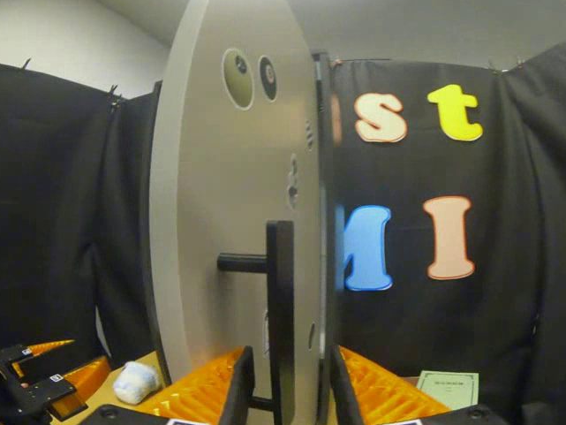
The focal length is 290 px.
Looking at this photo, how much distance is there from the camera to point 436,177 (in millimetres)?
859

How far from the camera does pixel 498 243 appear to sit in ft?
2.396

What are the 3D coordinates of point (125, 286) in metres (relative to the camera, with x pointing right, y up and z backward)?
(-0.539, -0.276, -0.822)

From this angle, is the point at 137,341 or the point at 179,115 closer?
the point at 179,115

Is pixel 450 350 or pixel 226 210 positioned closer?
pixel 226 210

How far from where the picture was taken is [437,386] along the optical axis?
488 millimetres

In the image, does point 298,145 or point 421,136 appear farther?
point 421,136

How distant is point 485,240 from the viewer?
29.72 inches

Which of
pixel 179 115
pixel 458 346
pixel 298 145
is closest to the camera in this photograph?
pixel 179 115

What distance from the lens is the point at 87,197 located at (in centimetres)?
89.2

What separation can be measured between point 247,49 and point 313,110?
9.61 inches

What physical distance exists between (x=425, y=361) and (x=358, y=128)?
3.234 feet

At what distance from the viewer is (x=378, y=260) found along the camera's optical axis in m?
0.877

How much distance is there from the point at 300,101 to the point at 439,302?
32.46 inches

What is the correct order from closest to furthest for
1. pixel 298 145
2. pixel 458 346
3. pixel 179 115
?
pixel 179 115
pixel 298 145
pixel 458 346

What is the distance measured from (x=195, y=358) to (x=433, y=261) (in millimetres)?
886

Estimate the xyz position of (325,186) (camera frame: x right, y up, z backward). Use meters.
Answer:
(0.066, 0.045, -0.431)

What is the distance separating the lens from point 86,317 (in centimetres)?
79.6

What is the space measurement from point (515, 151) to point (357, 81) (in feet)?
2.266

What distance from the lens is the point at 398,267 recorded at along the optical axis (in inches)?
33.57

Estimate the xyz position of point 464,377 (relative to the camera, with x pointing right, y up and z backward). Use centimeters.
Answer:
(46.4, -46.8, -48.5)

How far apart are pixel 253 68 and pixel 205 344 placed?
0.226 meters

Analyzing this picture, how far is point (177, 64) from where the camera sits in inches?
4.97
